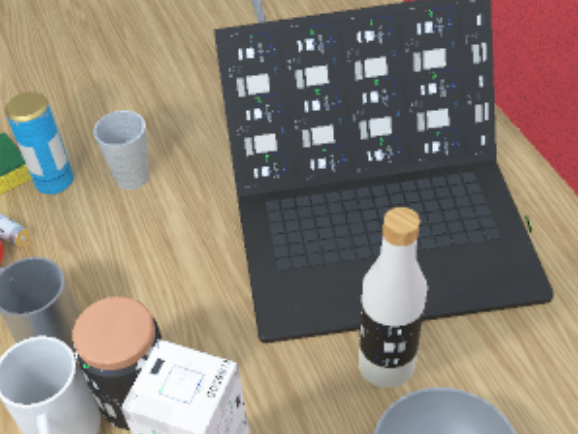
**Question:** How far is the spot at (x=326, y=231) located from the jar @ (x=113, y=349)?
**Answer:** About 13.3 inches.

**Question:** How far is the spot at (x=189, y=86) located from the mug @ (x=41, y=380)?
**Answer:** About 20.9 inches.

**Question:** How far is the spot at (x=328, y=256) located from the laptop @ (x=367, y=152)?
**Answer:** About 6.2 inches.

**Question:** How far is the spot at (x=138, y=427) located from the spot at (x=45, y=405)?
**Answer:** About 5.6 inches.

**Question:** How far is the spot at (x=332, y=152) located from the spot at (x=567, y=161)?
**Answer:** About 46.7 inches.

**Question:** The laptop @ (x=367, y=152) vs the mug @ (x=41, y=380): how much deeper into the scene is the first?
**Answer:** About 8.1 inches.

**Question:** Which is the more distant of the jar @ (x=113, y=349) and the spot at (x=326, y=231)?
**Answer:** The spot at (x=326, y=231).

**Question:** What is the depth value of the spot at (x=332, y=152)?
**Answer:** About 40.7 inches.

